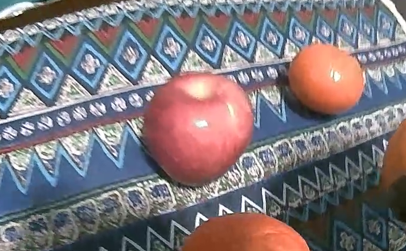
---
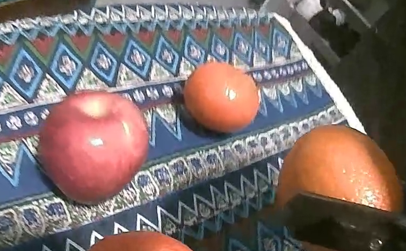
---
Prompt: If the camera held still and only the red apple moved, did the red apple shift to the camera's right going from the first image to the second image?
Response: No

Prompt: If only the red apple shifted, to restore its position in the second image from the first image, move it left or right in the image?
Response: Left

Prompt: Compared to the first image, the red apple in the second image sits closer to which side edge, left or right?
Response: Left

